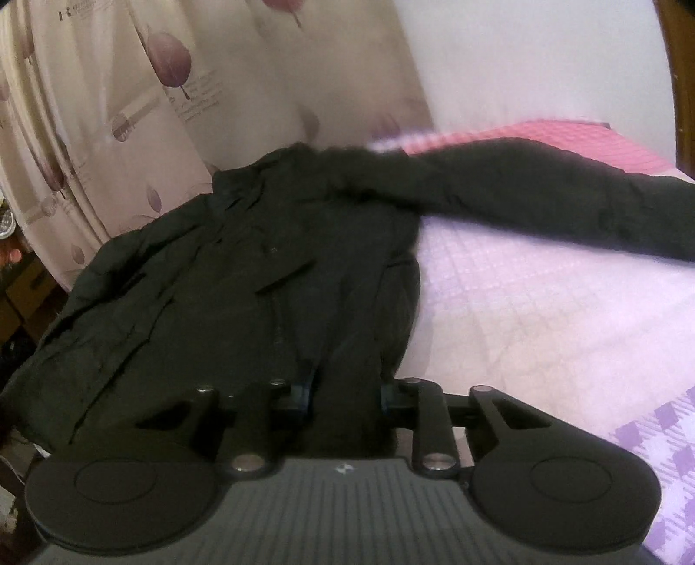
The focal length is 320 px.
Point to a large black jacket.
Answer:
(261, 278)

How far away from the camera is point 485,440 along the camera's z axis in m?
0.07

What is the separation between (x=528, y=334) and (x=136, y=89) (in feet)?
2.97

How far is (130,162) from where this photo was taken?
68.7 centimetres

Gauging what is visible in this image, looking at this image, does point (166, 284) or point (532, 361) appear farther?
point (166, 284)

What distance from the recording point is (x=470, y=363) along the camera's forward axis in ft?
0.57

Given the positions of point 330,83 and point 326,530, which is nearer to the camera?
point 326,530

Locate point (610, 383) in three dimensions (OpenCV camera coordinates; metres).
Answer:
(0.139, 0.049, 0.125)

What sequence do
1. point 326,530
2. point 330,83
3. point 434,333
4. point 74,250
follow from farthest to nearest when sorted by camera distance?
point 74,250, point 330,83, point 434,333, point 326,530

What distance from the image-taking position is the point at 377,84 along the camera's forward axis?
0.52 metres

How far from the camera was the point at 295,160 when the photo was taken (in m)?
0.56

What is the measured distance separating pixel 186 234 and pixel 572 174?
1.874 ft

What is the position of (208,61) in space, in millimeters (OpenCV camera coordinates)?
(-285, -471, 489)

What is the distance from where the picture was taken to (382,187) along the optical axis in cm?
33.7

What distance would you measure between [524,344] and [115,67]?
3.199ft

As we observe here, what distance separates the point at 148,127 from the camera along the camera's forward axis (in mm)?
625

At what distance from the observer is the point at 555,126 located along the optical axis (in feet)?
1.39

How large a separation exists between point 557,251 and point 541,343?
0.09 meters
